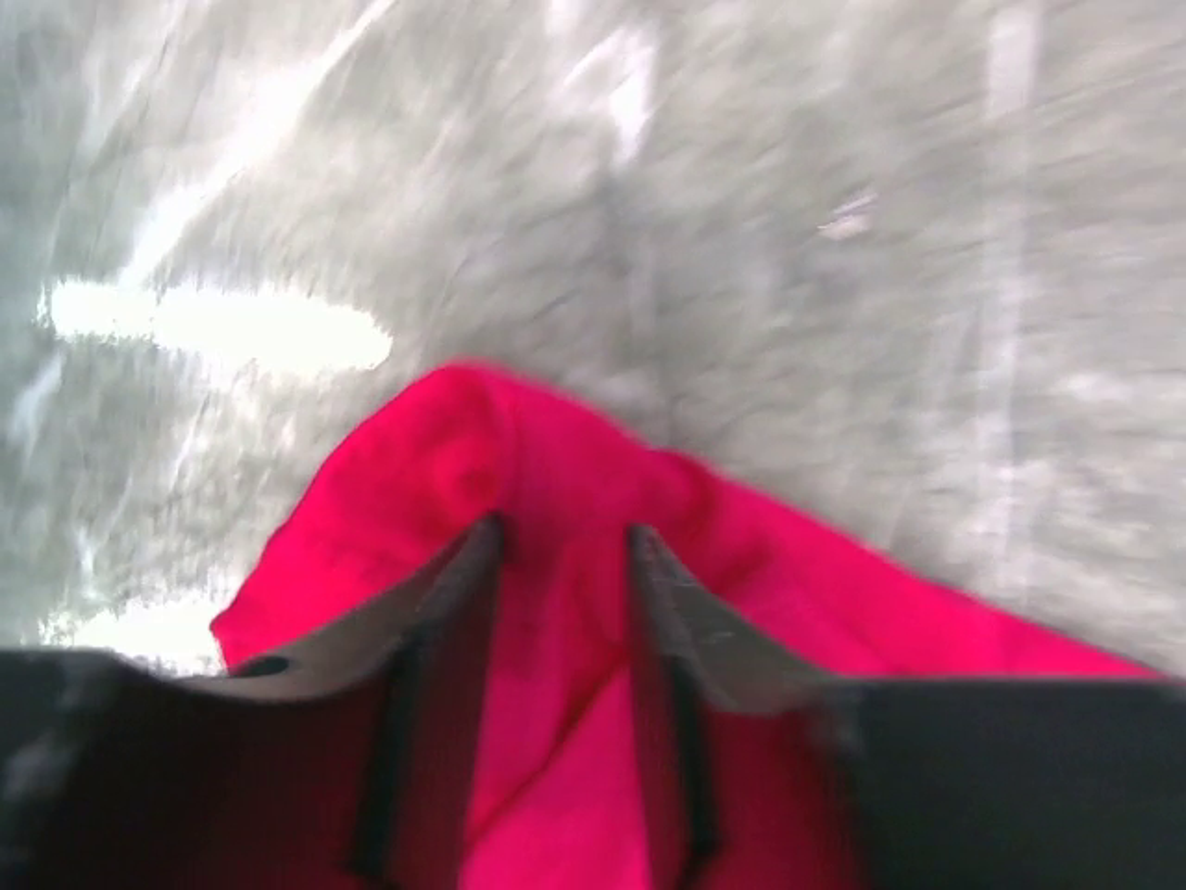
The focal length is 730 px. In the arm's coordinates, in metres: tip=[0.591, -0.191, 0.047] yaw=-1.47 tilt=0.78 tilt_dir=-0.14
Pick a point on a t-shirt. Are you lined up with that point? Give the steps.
T-shirt: pixel (443, 445)
Going straight down, the gripper lands at: (557, 529)
Error right in the image: about -0.023 m
Error up in the image: about 0.017 m
Image right, in the arm's axes = (cos(yaw), sin(yaw)) = (cos(-1.47), sin(-1.47)) = (0.101, -0.995)
Image up, in the arm's axes = (-sin(yaw), cos(yaw)) = (0.995, 0.101)
Move = error right * image right + error up * image up = -0.023 * (0.101, -0.995) + 0.017 * (0.995, 0.101) = (0.015, 0.025) m
New position = tip + move = (0.591, -0.191) + (0.015, 0.025) = (0.606, -0.166) m
Distance to move = sqrt(0.015^2 + 0.025^2) = 0.029 m
Lined up (within 0.02 m)? 0.029 >= 0.02, so no
